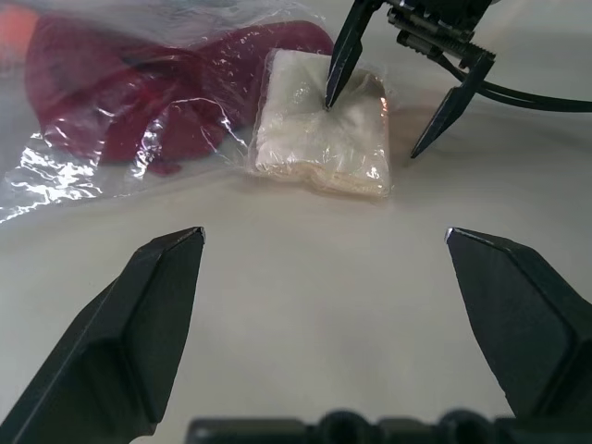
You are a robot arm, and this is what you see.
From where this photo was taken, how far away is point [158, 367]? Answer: Approximately 7.0 cm.
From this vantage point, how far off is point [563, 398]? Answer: The depth is 6.3 cm.
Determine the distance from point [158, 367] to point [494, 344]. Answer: Around 7.1 cm.
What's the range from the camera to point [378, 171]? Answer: Somewhere near 24.5 cm.
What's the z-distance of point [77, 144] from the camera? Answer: It's about 23.8 cm away.
